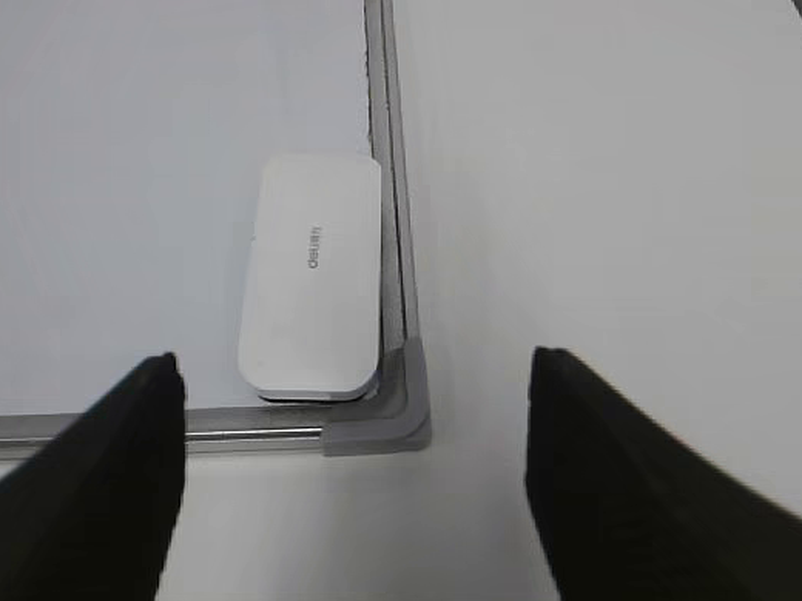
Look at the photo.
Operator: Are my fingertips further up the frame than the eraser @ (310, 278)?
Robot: no
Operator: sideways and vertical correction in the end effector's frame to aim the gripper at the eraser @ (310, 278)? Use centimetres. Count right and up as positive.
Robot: -1.6, -8.8
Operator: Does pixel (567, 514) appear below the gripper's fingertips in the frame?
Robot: yes
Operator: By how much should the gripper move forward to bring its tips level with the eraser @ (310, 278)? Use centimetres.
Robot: 21.7
